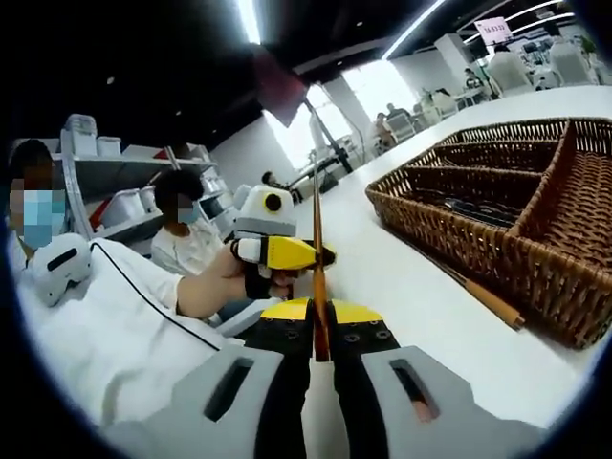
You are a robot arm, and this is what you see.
**I'm wondering how far the spot at (x=398, y=207) is from the divided wicker basket at (x=449, y=229). Report lengths in centimetres.**
8.1 cm

**Given 22 cm, is the divided wicker basket at (x=449, y=229) nearer the camera than that? Reply YES or NO.**
YES

**Given the spot at (x=362, y=185) and the spot at (x=226, y=150), return the one closer to the camera.**
The spot at (x=362, y=185)

**Measure the straight-line distance from the spot at (x=483, y=273) to the spot at (x=226, y=150). Report lengths in centimetres.**
461.4 cm

**is the spot at (x=385, y=86) further away than 190 cm from cam
Reply YES or NO.**
YES

**What's the distance to the spot at (x=398, y=207) from the camera position (centimetres)?**
20.3 cm

**Please tell me the depth of the spot at (x=483, y=273) as seen from the camera. Report lengths in centimetres.**
10.1 cm

